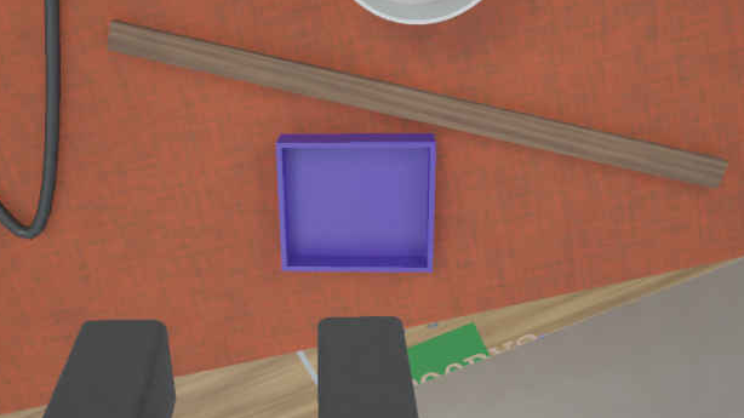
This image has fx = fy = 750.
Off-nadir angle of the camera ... 21 deg
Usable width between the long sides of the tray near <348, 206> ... 6 cm
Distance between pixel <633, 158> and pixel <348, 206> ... 13 cm
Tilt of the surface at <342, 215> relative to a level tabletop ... 0 deg
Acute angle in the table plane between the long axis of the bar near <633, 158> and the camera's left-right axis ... 13 deg
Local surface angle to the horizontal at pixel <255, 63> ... 0 deg
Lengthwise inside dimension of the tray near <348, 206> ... 7 cm
